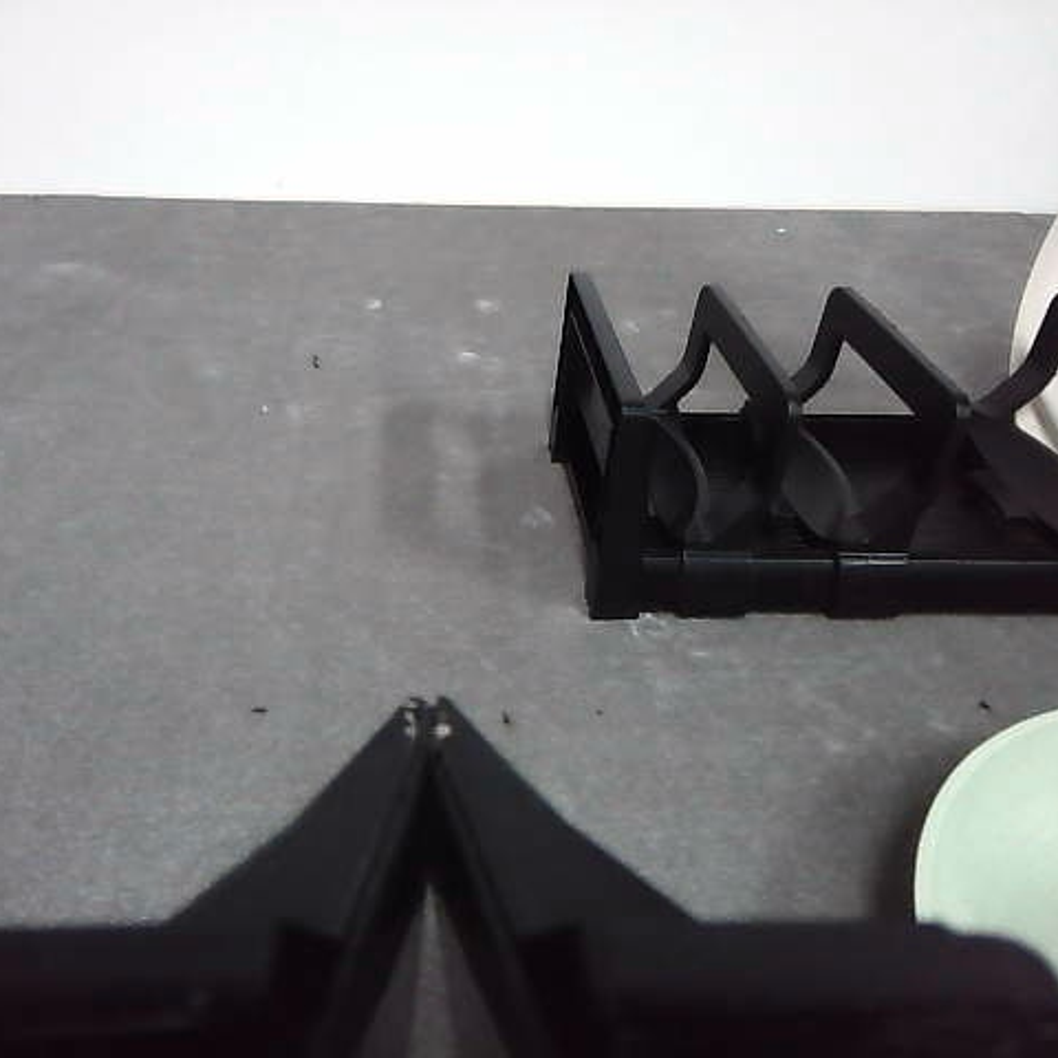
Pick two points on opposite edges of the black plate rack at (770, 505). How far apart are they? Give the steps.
Actual size ≈ 19.0 cm
Edge pixels: (549, 445), (1043, 447)
Size in the image = √((1043 - 549)² + (447 - 445)²) = 494 px
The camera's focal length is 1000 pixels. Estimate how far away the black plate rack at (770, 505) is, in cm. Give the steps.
Distance = focal length × actual size / size in the image = 1000 × 19.0 / 494 = 38.5 cm
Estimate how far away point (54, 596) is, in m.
0.34
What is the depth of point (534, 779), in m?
0.28
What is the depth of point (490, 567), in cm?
36.1
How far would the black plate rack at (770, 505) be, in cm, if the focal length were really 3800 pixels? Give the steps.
Distance = focal length × actual size / size in the image = 3800 × 19.0 / 494 = 146.2 cm
